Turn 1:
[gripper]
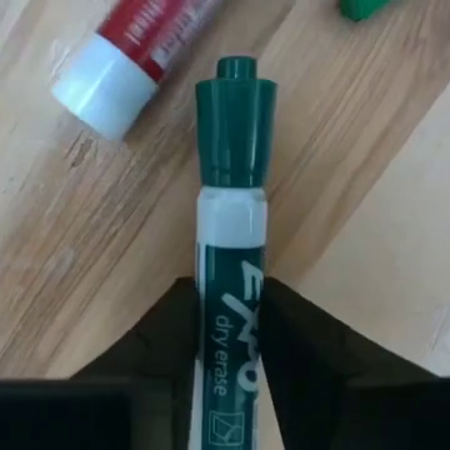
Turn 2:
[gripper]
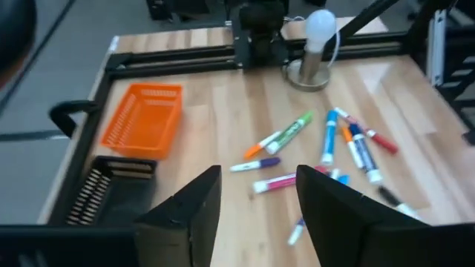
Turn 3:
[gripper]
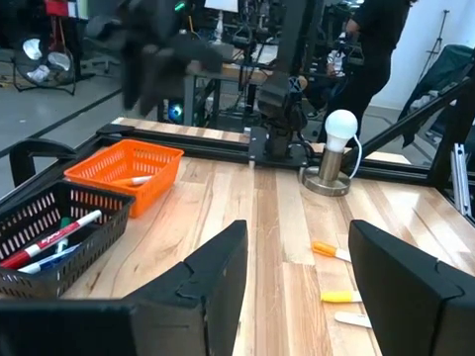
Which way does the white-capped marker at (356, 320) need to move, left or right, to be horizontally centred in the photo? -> left
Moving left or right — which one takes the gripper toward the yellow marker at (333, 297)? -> right
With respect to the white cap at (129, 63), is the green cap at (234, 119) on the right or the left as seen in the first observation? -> right
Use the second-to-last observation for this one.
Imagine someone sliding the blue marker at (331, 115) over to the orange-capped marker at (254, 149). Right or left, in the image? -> left
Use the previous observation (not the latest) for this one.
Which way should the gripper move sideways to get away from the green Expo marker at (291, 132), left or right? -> left
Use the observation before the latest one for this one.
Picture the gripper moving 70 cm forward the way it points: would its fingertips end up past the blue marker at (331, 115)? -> yes
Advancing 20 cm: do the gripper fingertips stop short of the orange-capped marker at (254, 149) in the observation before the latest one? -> yes
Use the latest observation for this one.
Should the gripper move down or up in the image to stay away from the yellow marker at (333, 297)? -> up
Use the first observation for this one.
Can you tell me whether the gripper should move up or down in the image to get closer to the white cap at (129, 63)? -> up
